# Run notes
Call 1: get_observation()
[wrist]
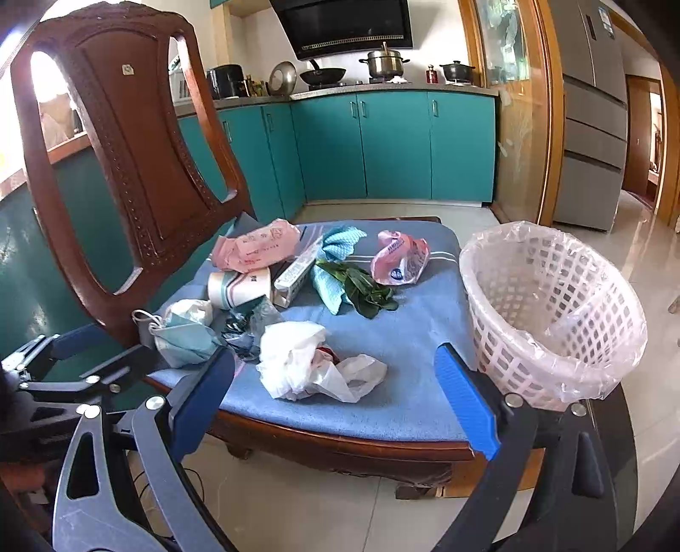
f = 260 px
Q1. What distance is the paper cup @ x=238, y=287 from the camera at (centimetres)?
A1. around 32.3 centimeters

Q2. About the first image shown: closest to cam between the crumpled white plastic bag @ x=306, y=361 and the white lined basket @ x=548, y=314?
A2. the crumpled white plastic bag

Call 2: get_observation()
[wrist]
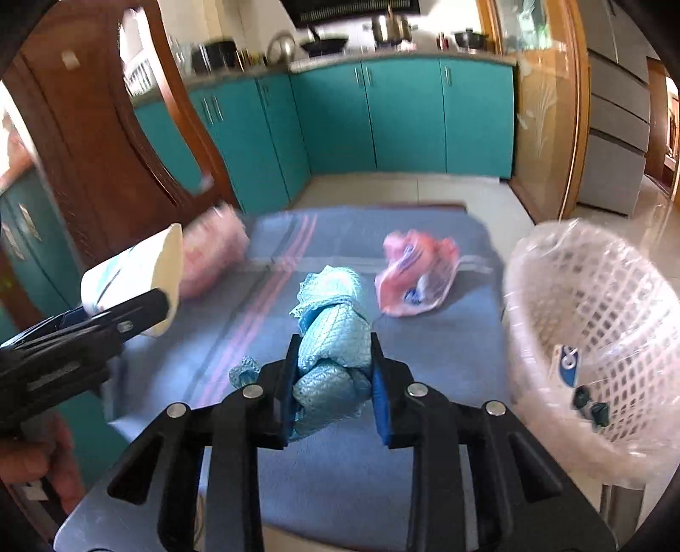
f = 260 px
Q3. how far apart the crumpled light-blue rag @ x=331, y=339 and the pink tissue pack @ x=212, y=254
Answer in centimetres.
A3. around 22.0 centimeters

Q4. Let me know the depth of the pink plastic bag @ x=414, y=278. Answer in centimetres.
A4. around 21.2 centimeters

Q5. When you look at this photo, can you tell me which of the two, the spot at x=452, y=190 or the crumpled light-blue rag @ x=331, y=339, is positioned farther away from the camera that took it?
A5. the spot at x=452, y=190

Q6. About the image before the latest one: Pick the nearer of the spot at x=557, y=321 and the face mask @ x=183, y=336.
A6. the face mask @ x=183, y=336

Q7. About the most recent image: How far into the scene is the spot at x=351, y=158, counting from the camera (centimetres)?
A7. around 146.1 centimeters

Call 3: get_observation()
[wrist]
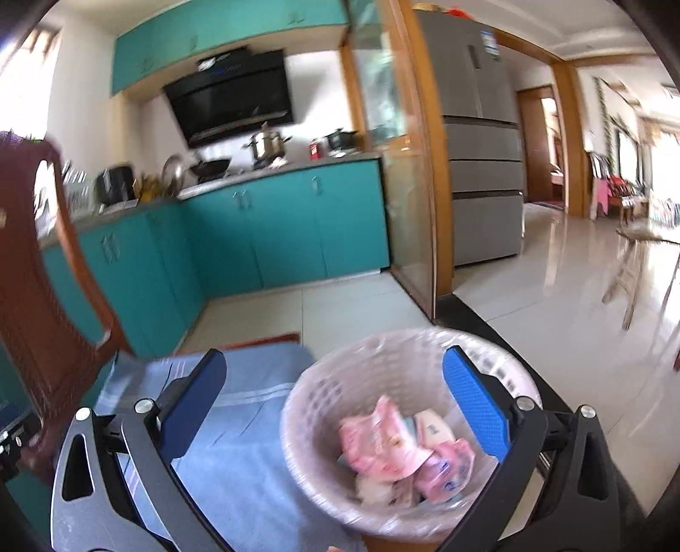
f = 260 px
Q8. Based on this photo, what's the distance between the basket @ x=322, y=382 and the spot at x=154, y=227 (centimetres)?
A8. around 126.1 centimeters

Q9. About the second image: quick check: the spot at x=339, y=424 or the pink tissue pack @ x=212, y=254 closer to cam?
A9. the spot at x=339, y=424

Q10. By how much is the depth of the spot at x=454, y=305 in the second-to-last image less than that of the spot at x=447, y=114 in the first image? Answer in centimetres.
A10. 98.0 centimeters

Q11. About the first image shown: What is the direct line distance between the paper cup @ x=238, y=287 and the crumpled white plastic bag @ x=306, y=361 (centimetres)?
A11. around 17.7 centimeters

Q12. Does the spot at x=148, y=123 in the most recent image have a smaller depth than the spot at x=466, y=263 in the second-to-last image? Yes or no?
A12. no

